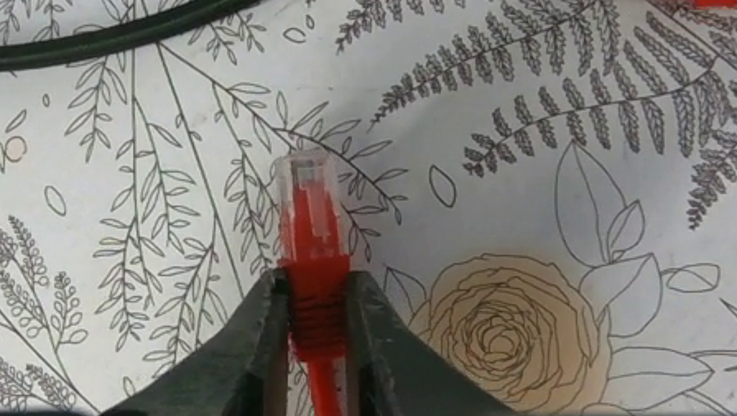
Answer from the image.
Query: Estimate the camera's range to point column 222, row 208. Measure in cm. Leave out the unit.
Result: 16
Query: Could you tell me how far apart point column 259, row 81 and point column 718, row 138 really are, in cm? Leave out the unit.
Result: 10
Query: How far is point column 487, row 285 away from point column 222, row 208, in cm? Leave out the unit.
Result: 6
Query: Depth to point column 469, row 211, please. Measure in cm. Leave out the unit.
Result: 15
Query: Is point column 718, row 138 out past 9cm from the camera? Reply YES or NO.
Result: YES.
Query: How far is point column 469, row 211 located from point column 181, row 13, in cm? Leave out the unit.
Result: 8
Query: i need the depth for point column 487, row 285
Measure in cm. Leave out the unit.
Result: 15
